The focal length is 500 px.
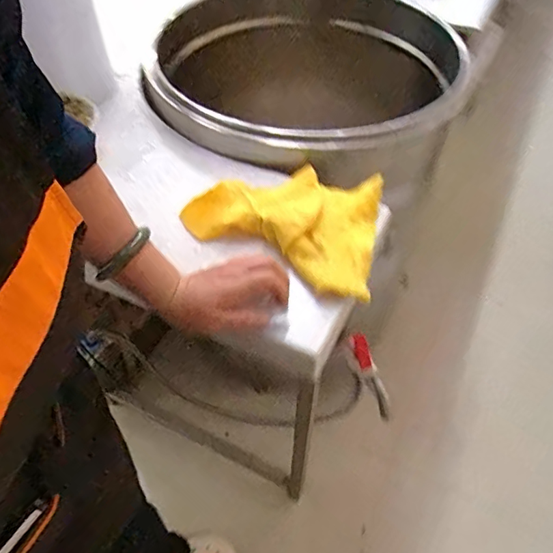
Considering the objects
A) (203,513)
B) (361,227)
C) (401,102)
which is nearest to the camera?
(361,227)

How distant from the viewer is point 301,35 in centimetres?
127.1

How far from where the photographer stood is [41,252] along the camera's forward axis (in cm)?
26.4

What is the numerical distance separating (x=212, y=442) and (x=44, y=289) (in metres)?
1.060

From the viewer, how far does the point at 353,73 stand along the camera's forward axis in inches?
45.63

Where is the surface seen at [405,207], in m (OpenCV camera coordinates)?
(0.274, -0.146, 1.063)

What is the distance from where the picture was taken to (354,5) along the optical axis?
1.119 meters

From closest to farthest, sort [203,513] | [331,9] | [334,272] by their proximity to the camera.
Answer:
1. [334,272]
2. [331,9]
3. [203,513]

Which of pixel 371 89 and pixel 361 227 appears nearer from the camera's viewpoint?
pixel 361 227

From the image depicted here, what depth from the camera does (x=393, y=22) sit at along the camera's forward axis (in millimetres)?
1050

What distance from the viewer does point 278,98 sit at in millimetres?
1359

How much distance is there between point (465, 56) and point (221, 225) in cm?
55.2

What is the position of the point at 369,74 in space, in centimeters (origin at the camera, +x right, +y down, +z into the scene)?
(20.9, -45.2, 111.8)

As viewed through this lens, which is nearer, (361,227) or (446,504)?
(361,227)

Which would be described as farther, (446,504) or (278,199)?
(446,504)

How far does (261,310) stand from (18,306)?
288 millimetres

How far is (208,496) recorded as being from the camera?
131.4 centimetres

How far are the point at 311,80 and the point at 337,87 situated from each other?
0.089 metres

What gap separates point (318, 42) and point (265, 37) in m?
0.185

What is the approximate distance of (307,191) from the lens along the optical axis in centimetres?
66.8

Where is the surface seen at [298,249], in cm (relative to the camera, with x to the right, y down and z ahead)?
(2.5, -3.1, 57.2)

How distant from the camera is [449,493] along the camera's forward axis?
1.442 m

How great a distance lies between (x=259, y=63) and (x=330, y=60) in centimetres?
24.7
